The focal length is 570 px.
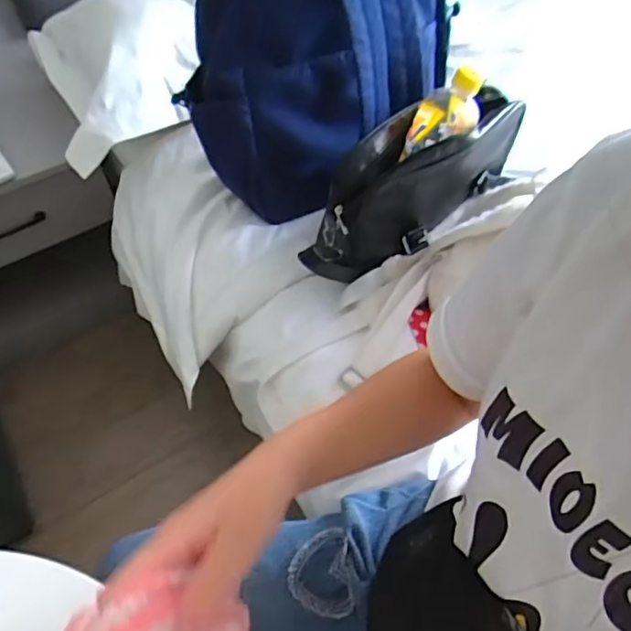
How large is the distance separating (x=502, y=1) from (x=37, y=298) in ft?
3.48

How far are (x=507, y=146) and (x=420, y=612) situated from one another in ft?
1.75

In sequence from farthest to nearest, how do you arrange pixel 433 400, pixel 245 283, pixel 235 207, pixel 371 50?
pixel 235 207, pixel 245 283, pixel 371 50, pixel 433 400

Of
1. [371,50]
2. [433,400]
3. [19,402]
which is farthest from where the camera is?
[19,402]

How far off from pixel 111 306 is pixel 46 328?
0.14 metres

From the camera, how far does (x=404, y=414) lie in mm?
411

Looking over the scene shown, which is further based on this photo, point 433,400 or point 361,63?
point 361,63

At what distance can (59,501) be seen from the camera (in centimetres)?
101.6

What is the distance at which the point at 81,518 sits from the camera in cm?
102.7

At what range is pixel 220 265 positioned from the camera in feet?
2.39

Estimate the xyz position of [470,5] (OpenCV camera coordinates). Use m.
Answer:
(0.273, -0.546, 1.005)

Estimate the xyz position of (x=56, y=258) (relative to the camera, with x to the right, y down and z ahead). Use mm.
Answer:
(-508, -112, 1120)

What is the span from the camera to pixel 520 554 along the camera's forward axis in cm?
31.3

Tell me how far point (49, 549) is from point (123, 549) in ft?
1.65

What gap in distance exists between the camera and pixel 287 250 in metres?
0.75

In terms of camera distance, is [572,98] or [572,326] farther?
[572,98]

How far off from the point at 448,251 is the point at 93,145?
51.8 cm

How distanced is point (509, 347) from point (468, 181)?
1.411 ft

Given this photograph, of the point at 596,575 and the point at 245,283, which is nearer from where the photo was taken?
the point at 596,575

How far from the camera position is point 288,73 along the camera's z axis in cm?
66.7

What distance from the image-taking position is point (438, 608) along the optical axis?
1.349 feet

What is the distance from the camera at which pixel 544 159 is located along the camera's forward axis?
1021 mm

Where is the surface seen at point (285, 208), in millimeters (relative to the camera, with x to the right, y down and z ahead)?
(-41, -149, 794)
